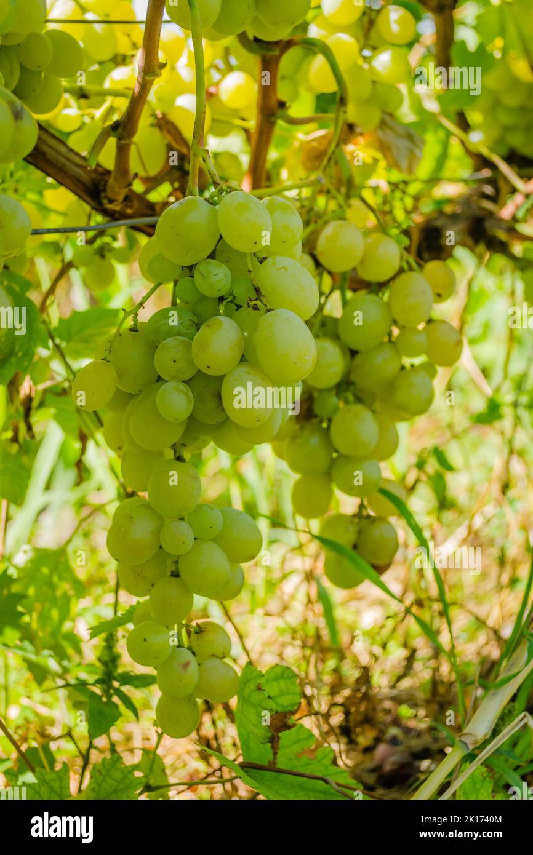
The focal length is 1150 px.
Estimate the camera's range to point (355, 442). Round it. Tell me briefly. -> Looks like 47 centimetres.
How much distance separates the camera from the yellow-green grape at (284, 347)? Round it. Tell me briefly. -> It's roughly 35 centimetres from the lens.
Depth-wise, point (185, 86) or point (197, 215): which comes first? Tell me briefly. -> It's point (197, 215).
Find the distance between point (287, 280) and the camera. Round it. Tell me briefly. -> It's about 36 centimetres away.
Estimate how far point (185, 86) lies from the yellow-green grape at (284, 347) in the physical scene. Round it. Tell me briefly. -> Close to 18 centimetres.
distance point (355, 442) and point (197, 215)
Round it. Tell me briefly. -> Around 14 centimetres, point to point.
